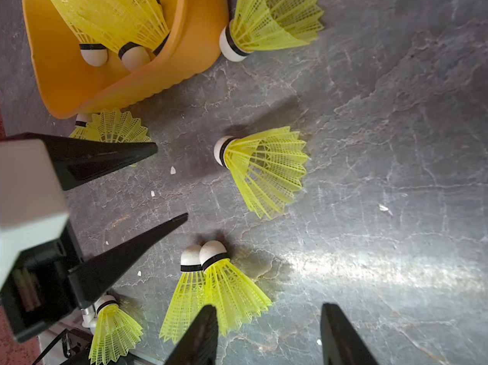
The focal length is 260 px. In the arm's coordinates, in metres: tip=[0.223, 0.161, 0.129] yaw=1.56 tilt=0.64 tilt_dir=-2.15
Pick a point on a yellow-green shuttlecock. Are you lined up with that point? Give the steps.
Yellow-green shuttlecock: pixel (263, 158)
Spot straight below the gripper: (354, 226)
Gap right in the picture ≈ -0.076 m
Gap up in the picture ≈ 0.045 m
Picture right, in the arm's axes = (cos(yaw), sin(yaw)) = (cos(1.56), sin(1.56)) = (0.011, 1.000)
Picture up, in the arm's axes = (-sin(yaw), cos(yaw)) = (-1.000, 0.011)
Move = gap right × picture right + gap up × picture up = -0.076 × (0.011, 1.000) + 0.045 × (-1.000, 0.011) = (-0.046, -0.076) m
Target = tip + move = (0.223, 0.161) + (-0.046, -0.076) = (0.177, 0.085) m
Distance to move = √((-0.046)² + (-0.076)²) = 0.089 m
Lined up (within 0.02 m)? 0.089 ≥ 0.02, so no
